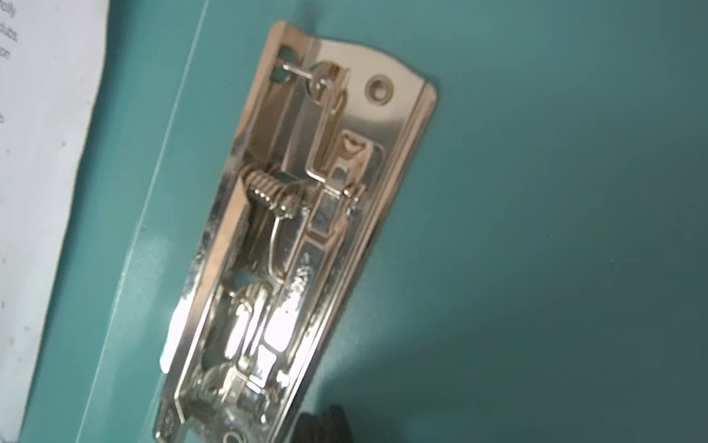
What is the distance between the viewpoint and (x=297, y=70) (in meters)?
0.09

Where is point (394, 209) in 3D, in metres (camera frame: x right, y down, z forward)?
(0.008, -0.002, 0.086)

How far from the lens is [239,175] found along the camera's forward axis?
0.277 feet

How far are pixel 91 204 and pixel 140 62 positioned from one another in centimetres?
3.9

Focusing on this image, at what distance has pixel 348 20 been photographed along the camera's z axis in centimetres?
8.3

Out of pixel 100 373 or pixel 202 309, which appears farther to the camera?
pixel 100 373

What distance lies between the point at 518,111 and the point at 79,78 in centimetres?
10.5

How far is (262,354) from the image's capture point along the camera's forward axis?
0.09 m

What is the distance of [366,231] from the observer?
0.09 m

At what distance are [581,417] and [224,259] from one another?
0.245 ft

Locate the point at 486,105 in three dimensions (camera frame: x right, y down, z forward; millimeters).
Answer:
(24, -21, 80)

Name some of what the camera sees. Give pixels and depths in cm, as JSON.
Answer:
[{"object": "clip", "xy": [294, 250], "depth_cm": 8.8}]

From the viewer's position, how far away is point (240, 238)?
0.09m

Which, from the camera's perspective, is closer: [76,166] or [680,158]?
[680,158]

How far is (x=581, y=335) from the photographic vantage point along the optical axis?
8.3cm

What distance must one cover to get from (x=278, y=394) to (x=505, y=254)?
0.06 metres

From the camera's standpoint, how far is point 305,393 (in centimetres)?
9.7

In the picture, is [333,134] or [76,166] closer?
[333,134]
